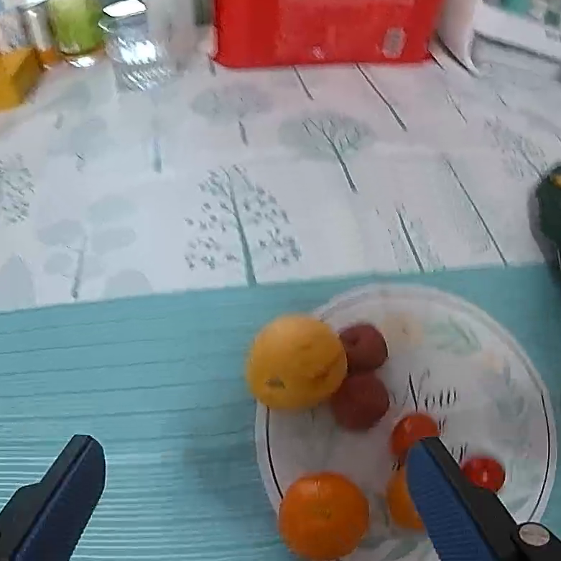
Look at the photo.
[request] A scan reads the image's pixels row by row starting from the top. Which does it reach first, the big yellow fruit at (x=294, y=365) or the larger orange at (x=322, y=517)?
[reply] the big yellow fruit
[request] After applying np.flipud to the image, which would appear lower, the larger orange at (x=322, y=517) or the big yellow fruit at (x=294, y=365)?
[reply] the big yellow fruit
